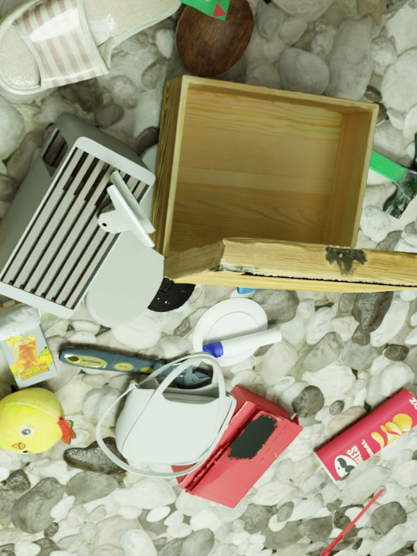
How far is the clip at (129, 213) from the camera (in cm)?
88.7
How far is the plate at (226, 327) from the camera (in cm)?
118.7
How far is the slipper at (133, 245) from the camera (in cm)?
101.4
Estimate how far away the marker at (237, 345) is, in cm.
117.9
